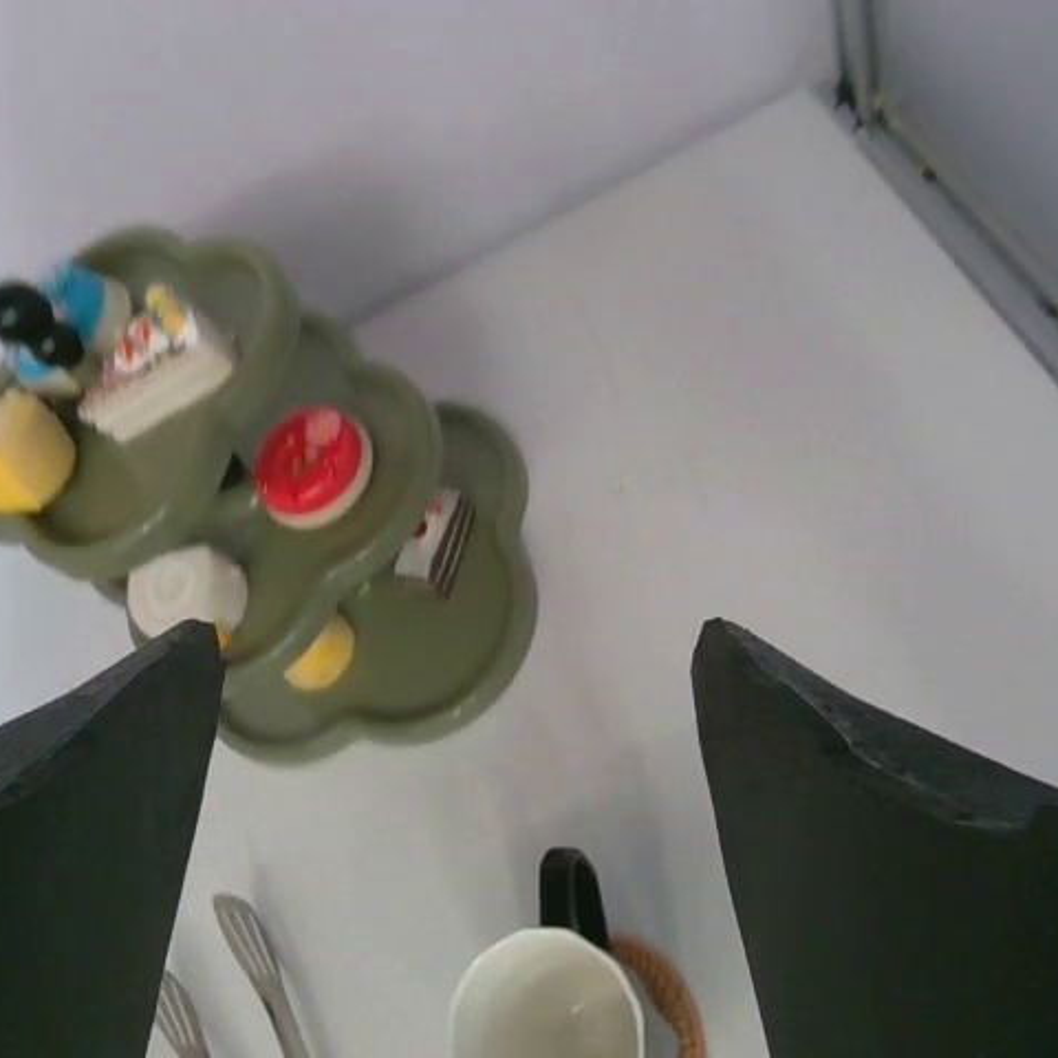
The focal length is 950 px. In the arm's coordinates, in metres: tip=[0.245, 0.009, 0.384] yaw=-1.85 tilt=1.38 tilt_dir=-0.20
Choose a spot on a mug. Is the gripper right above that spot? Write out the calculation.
Mug: pixel (547, 1003)
Where the gripper would land: (767, 890)
Error right in the image ≈ -0.085 m
Error up in the image ≈ -0.050 m
Image right, in the arm's axes = (cos(yaw), sin(yaw)) = (cos(-1.85), sin(-1.85)) = (-0.276, -0.961)
Image up, in the arm's axes = (-sin(yaw), cos(yaw)) = (0.961, -0.276)
Move = error right * image right + error up * image up = -0.085 * (-0.276, -0.961) + (-0.050) * (0.961, -0.276) = (-0.025, 0.095) m
New position = tip + move = (0.245, 0.009) + (-0.025, 0.095) = (0.220, 0.104) m
Distance to move = sqrt((-0.025)^2 + 0.095^2) = 0.098 m
Lined up (within 0.02 m)? 0.098 >= 0.02, so no
